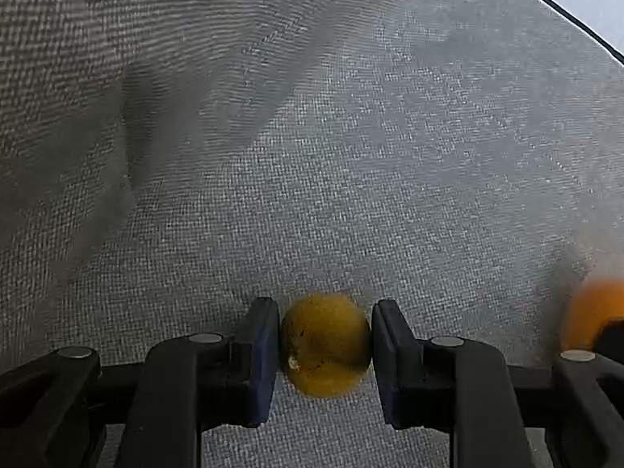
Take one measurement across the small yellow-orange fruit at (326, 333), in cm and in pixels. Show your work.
Actual span ≈ 2.6 cm
Endpoints: (326, 294), (326, 398)
Span in pixels = 398 − 294 = 104 px
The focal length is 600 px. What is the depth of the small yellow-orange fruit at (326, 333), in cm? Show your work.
Distance from the camera = focal length × actual span ÷ span in pixels = 600 × 2.6 ÷ 104 = 15.0 cm
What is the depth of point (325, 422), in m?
0.166
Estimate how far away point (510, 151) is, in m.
0.231
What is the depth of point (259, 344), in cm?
11.3
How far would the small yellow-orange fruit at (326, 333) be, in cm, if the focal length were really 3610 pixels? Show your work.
Distance from the camera = focal length × actual span ÷ span in pixels = 3610 × 2.6 ÷ 104 = 90.2 cm
